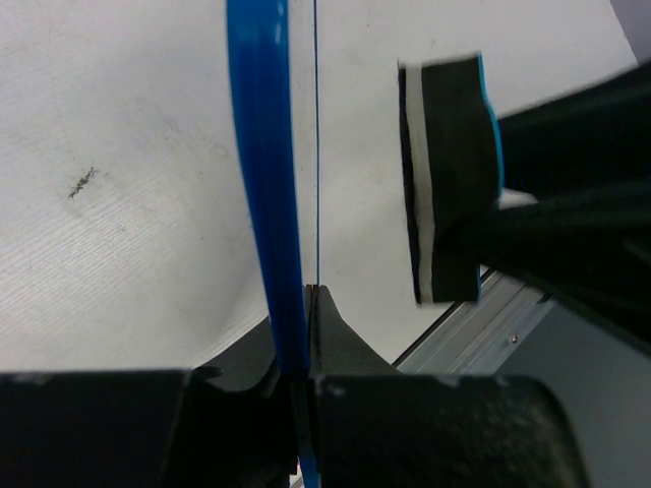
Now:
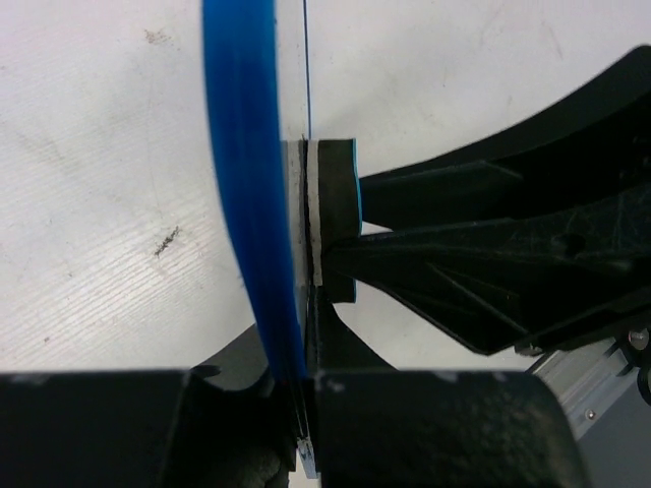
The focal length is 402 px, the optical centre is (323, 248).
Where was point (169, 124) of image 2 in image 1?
[74, 58]
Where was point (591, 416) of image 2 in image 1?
[514, 340]
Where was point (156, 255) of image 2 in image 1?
[70, 197]
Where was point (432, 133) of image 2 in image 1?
[358, 73]
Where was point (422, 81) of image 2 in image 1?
[346, 20]
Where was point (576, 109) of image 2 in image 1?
moved
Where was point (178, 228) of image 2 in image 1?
[93, 169]
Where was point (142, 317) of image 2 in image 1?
[60, 262]
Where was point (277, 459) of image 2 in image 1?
on the gripper
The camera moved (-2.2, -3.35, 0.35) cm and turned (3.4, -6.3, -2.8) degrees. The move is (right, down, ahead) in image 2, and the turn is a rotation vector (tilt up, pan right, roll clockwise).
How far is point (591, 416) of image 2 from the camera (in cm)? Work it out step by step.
Same point in image 1: (514, 340)
Lens distortion: small
With the camera's turn undone = (514, 340) rotated by (-3.4, 6.3, 2.8) degrees = (569, 383)
Parallax in y = 383 - 416 = -33 px
Pixels from centre = 383 - 248 = 135 px
Depth = (focal length * move down - pixels from centre * move ahead) / parallax = (402 * (-3.35) - 135 * 0.35) / (-33) = (-1346.7 - 47.25) / (-33) = -1393.95 / (-33) = 42.2 cm
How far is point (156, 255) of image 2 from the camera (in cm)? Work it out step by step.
Same point in image 1: (70, 197)
Lens distortion: small
With the camera's turn undone = (70, 197) rotated by (-3.4, 6.3, 2.8) degrees = (131, 213)
Parallax in y = 213 - 255 = -42 px
Pixels from centre = 213 - 248 = -35 px
Depth = (focal length * move down - pixels from centre * move ahead) / parallax = (402 * (-3.35) - (-35) * 0.35) / (-42) = (-1346.7 - (-12.25)) / (-42) = -1334.45 / (-42) = 31.8 cm
